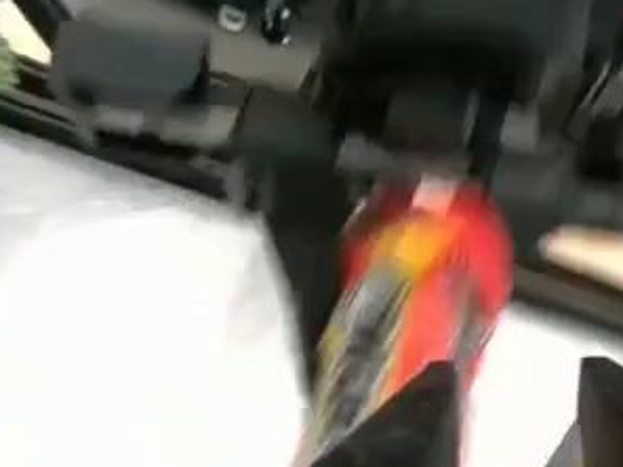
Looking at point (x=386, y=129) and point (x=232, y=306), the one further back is point (x=232, y=306).
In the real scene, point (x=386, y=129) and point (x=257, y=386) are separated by 28.7 centimetres, point to point.
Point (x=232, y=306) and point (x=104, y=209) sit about 11.8 centimetres from each other.
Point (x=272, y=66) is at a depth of 254.4 centimetres.
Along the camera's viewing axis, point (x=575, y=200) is 18.8 centimetres out.
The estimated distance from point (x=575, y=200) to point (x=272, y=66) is 243.7 centimetres.
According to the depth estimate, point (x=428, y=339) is 15.4 centimetres from the camera.
